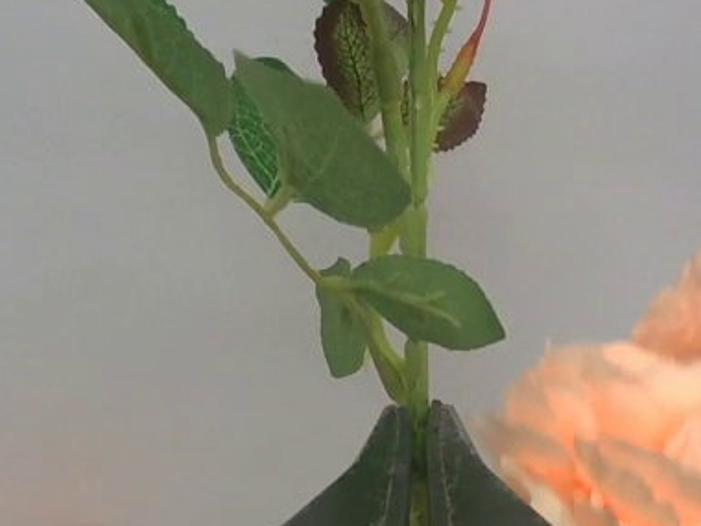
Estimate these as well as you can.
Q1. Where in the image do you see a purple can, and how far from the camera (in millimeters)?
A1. Can't see any purple can

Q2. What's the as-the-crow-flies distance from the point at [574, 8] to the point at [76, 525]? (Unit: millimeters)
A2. 539 millimetres

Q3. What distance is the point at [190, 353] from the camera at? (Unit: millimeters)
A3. 525 millimetres

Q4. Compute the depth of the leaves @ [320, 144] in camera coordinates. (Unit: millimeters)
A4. 125 millimetres

